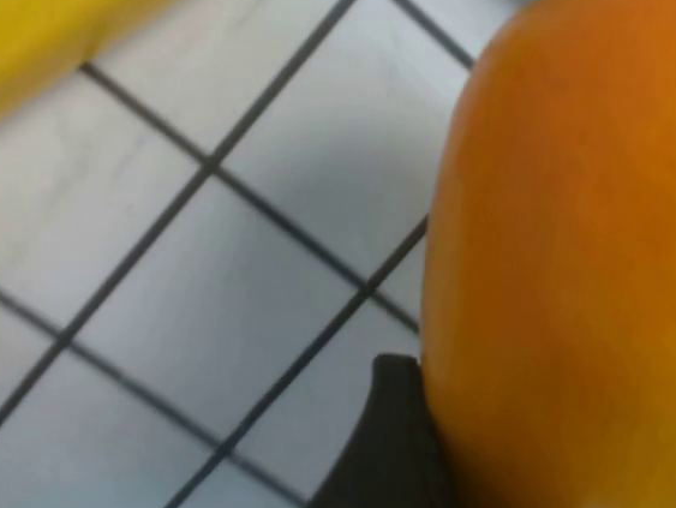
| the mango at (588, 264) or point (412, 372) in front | the mango at (588, 264) |
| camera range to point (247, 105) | 0.158 meters |
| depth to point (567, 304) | 0.079 meters |
